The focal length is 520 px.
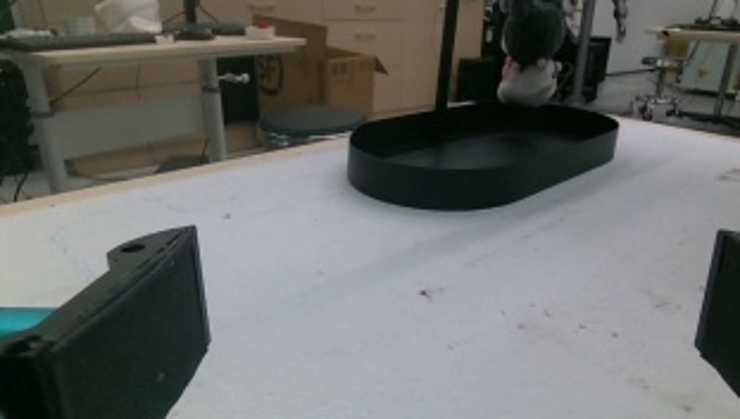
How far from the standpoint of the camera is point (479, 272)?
0.275m

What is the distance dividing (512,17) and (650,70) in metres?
4.226

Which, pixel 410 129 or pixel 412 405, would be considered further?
pixel 410 129

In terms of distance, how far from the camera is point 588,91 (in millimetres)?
3662

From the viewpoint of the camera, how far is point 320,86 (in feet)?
7.308

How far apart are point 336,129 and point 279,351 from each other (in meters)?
1.188

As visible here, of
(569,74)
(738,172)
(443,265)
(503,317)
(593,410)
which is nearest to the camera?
(593,410)

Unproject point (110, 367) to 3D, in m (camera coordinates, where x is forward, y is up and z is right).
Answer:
(0.066, -0.020, -0.032)

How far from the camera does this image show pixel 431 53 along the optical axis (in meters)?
3.161

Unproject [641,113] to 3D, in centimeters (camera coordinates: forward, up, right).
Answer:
(337.6, 64.9, 183.0)

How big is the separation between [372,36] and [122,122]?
4.832 feet

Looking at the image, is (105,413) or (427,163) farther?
(427,163)

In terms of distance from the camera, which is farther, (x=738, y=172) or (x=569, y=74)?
(x=569, y=74)

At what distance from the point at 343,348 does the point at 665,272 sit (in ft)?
0.605

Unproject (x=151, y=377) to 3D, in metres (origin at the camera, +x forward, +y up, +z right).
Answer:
(0.075, -0.024, -0.031)

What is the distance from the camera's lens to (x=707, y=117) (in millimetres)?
3182

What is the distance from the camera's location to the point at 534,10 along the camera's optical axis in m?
0.481

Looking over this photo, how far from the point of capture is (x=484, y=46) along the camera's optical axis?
10.586 ft

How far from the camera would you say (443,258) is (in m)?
0.291

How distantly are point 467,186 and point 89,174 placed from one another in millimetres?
2254

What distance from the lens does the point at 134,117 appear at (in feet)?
6.242

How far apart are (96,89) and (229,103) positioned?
60.4 centimetres

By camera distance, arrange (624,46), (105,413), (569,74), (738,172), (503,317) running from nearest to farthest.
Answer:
(105,413), (503,317), (738,172), (569,74), (624,46)
